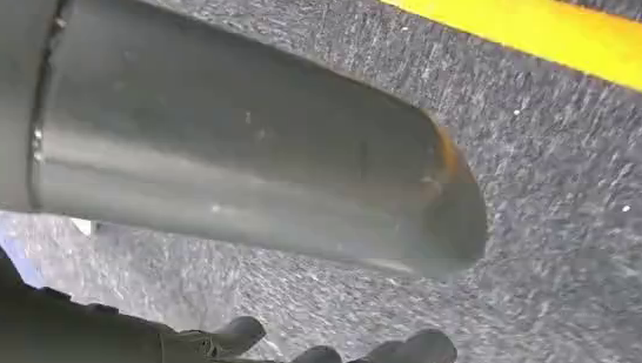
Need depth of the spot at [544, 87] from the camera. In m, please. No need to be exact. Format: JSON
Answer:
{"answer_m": 0.63}
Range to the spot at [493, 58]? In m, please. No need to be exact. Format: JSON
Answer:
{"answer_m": 0.66}
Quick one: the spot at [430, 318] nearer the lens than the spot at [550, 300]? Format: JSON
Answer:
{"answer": false}
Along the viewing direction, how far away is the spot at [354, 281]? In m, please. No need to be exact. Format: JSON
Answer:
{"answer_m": 0.83}
